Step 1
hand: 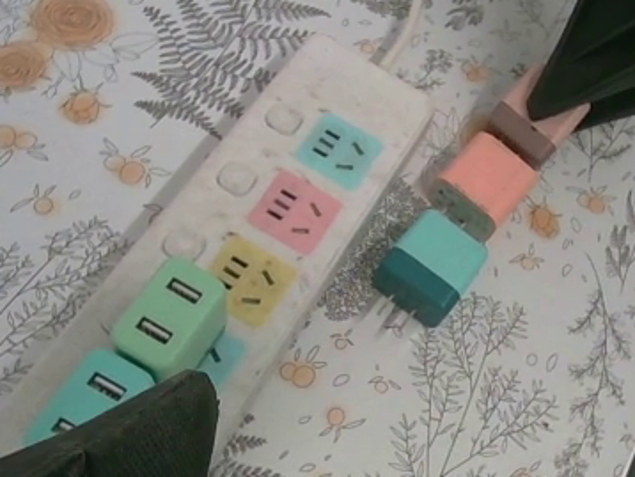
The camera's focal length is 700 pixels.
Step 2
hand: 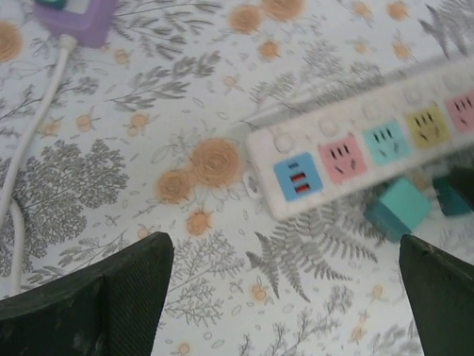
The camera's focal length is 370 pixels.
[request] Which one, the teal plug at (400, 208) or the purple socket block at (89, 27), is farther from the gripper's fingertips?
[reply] purple socket block
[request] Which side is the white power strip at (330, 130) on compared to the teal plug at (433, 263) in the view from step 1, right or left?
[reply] left
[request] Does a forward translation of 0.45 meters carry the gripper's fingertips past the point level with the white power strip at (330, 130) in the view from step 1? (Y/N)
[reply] Y
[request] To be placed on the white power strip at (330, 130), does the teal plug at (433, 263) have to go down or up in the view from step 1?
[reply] up
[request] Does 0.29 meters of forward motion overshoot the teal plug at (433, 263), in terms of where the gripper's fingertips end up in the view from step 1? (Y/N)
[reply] Y
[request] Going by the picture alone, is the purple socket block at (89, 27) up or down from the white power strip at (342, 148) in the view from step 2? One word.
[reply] up
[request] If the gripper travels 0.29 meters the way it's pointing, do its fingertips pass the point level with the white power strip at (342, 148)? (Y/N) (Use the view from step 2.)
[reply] Y
